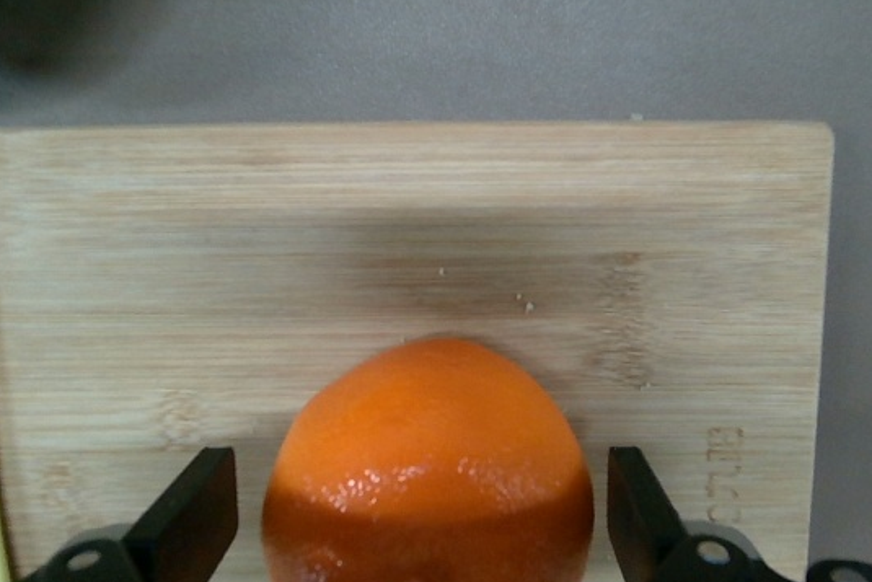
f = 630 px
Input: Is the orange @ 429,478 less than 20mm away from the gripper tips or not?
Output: No
